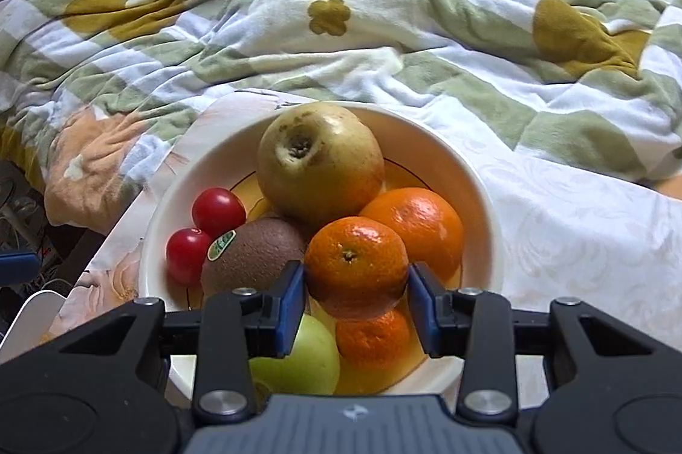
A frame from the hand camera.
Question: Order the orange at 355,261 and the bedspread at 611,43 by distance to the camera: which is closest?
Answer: The orange.

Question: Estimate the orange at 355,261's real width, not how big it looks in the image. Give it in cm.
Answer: About 3.0 cm.

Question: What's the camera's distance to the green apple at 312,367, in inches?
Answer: About 7.0 in.

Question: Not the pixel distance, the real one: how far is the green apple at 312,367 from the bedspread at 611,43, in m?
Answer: About 0.561 m.

